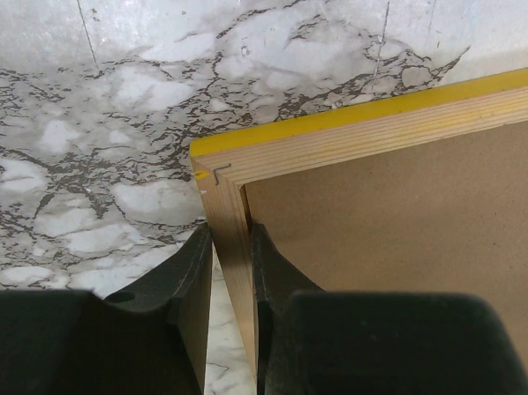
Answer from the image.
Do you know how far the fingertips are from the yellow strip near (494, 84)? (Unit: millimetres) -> approximately 122 mm
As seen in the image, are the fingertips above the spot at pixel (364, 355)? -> yes
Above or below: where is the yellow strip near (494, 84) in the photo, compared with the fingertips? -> above
